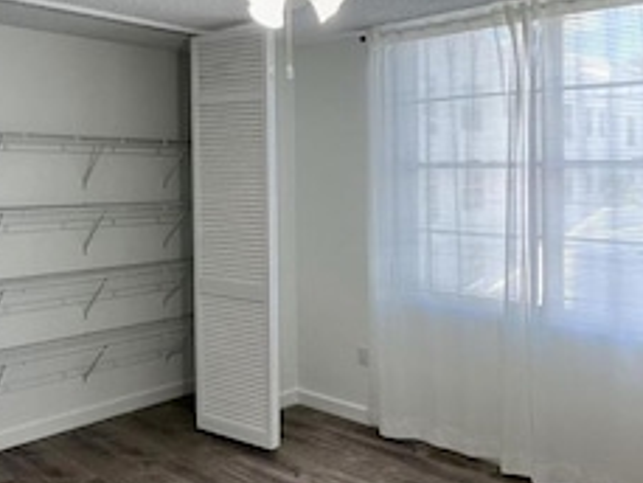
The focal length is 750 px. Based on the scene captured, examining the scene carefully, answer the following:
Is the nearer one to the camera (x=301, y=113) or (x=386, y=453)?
(x=386, y=453)

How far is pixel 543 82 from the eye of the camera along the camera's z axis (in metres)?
3.70

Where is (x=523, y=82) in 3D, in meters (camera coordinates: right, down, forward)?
(1.02, -0.79, 3.77)

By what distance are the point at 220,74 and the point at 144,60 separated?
0.82m

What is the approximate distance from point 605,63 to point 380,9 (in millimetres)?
1218

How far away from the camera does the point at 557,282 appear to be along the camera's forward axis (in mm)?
3719

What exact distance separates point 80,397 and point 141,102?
6.39 ft

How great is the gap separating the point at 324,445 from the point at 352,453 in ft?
0.68

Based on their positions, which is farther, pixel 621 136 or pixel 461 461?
pixel 461 461

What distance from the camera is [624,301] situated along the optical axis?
3.48 m

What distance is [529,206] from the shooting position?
3.74m

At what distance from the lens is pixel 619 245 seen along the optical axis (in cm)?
347

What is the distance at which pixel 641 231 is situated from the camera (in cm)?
339

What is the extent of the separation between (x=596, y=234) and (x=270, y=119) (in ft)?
6.14

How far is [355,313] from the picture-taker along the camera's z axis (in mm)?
4845

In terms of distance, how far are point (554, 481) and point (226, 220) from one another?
91.9 inches

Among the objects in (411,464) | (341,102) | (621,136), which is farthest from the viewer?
(341,102)

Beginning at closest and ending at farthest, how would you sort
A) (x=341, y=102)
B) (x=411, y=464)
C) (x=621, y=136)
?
(x=621, y=136) → (x=411, y=464) → (x=341, y=102)

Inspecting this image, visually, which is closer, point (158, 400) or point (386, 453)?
point (386, 453)

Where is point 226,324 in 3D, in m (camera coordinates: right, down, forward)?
(-0.57, 0.50, 4.50)

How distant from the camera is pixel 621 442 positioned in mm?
3526

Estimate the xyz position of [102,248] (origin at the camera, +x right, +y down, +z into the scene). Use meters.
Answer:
(-1.39, 0.05, 4.82)

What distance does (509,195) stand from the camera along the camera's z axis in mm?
3821
